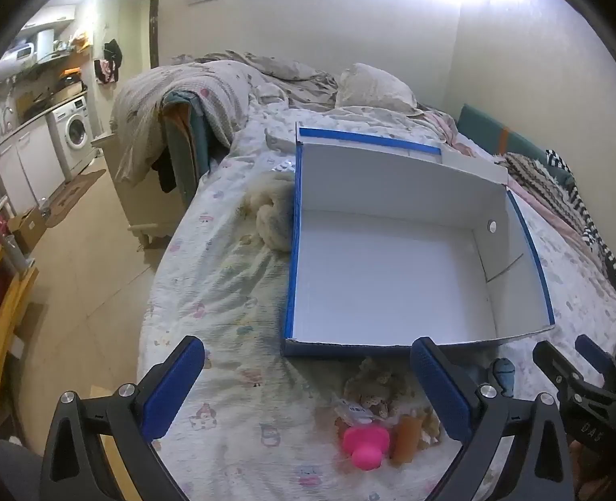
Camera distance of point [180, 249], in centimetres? 34.6 cm
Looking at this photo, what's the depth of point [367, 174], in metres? 0.314 m
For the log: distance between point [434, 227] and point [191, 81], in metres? 0.579 m
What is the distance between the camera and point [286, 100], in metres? 1.030 m
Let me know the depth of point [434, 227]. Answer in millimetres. 387 mm
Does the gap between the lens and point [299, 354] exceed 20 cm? yes
